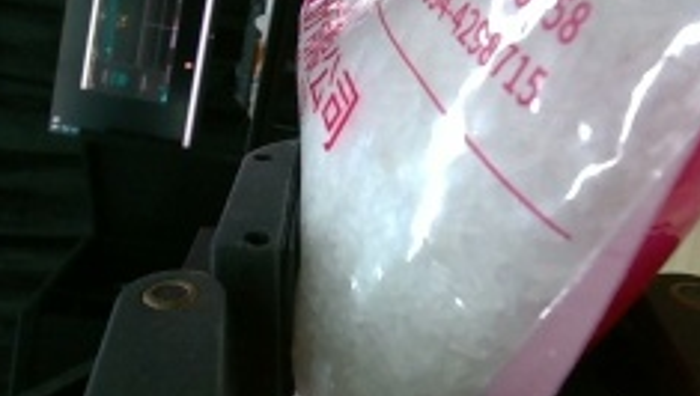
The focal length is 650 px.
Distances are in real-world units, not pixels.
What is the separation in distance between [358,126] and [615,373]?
43 millimetres

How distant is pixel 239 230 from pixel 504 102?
39 millimetres

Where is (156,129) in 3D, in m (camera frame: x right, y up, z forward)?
(-0.564, 0.200, 1.886)

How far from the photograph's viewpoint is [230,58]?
1.799 metres

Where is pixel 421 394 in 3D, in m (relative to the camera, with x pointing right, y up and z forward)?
(0.008, -0.022, 0.071)

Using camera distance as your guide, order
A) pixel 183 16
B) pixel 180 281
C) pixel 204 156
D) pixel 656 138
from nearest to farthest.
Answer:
pixel 656 138 → pixel 180 281 → pixel 183 16 → pixel 204 156

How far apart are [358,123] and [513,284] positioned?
2.9 cm

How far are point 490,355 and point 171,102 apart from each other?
1.881m

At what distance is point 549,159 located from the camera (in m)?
0.062

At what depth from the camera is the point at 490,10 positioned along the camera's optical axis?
2.74 inches

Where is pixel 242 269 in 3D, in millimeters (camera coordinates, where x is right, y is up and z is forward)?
(-13, -9, 81)

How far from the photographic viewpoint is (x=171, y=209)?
205.8 cm

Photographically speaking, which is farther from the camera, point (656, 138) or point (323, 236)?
point (323, 236)

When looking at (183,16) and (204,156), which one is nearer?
(183,16)

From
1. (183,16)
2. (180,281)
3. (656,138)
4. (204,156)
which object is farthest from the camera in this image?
(204,156)

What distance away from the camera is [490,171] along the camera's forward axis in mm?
66

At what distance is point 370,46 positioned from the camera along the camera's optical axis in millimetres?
83

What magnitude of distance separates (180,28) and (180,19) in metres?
0.024

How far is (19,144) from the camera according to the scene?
7.630 ft

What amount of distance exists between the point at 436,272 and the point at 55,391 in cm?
4.2

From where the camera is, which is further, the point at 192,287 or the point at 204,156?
the point at 204,156

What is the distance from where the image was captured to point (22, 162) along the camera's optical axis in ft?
7.697

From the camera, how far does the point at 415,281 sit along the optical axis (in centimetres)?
7.1
